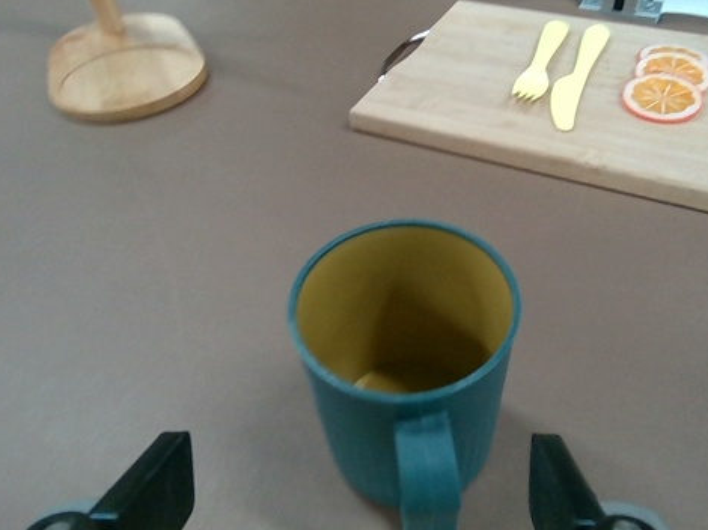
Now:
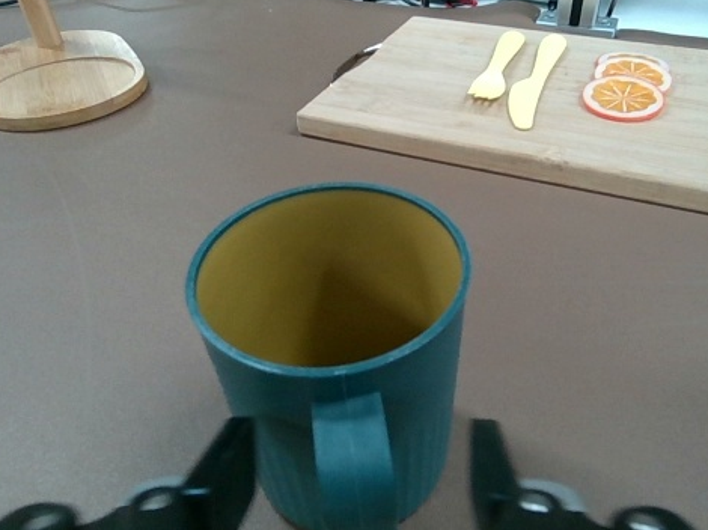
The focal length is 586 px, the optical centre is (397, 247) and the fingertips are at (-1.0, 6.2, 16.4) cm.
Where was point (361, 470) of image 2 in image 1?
[434, 474]
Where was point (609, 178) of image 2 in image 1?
[644, 183]
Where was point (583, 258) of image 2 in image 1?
[617, 261]
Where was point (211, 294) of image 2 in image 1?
[304, 316]
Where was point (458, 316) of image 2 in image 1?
[510, 348]
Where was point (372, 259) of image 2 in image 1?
[433, 281]
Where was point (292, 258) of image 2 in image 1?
[365, 280]
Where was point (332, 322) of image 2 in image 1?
[394, 328]
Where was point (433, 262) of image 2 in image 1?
[486, 290]
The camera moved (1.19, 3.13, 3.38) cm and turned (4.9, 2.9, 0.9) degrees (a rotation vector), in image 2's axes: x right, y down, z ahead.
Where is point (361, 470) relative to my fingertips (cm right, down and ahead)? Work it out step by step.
Match in image 1: (434, 474)
Lens distortion: small
Corrected for the turn = (434, 474) rotated by (-4.9, -2.9, -0.9) degrees = (409, 533)
Disparity in y = 533 - 470 = 63 px
Pixels from centre = 533 - 247 = 286 px
Depth = (focal length × move down - pixels from centre × move ahead) / disparity = (586 × 3.13 - 286 × 3.38) / 63 = (1834.18 - 966.68) / 63 = 867.5 / 63 = 13.8 cm
Right of the camera = (x - centre x) × depth / focal length = (361 - 397) × 13.8 / 586 = -0.8 cm
Down from the camera = (y - centre y) × depth / focal length = (470 - 247) × 13.8 / 586 = 5.3 cm
Offset = (right, down, depth) - fingertips = (-0.8, 5.3, 13.8) - (-1.0, 6.2, 16.4) = (0.2, -0.9, -2.6) cm
If I closed now, would that point be between the fingertips? maybe
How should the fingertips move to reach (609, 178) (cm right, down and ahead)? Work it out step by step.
Match in image 1: (644, 183)
Lens distortion: small
Corrected for the turn = (644, 183) rotated by (-4.9, -2.9, -0.9) degrees = (608, 231)
Disparity in y = 231 - 178 = 53 px
Pixels from centre = 231 - 247 = -16 px
Depth = (focal length × move down - pixels from centre × move ahead) / disparity = (586 × 3.13 - (-16) × 3.38) / 53 = (1834.18 - (-54.08)) / 53 = 1888.26 / 53 = 35.6 cm
Right of the camera = (x - centre x) × depth / focal length = (609 - 397) × 35.6 / 586 = 12.9 cm
Down from the camera = (y - centre y) × depth / focal length = (178 - 247) × 35.6 / 586 = -4.2 cm
Offset = (right, down, depth) - fingertips = (12.9, -4.2, 35.6) - (-1.0, 6.2, 16.4) = (13.9, -10.4, 19.2) cm
If I closed now, would that point be between the fingertips? no
